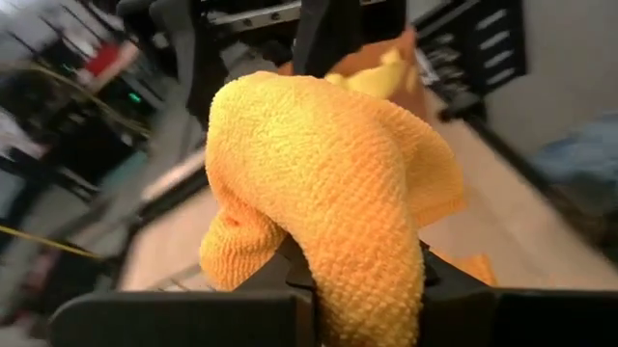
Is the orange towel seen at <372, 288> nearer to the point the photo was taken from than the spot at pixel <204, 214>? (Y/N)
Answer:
Y
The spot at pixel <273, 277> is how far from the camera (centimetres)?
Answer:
6 cm from the camera.
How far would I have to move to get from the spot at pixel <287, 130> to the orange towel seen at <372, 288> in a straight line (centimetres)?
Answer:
Straight line: 4 cm.
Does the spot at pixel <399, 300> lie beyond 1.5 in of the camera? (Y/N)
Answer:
Y
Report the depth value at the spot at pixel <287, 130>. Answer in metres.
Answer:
The camera is 0.08 m from the spot at pixel <287, 130>.
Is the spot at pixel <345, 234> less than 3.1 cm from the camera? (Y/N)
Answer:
N
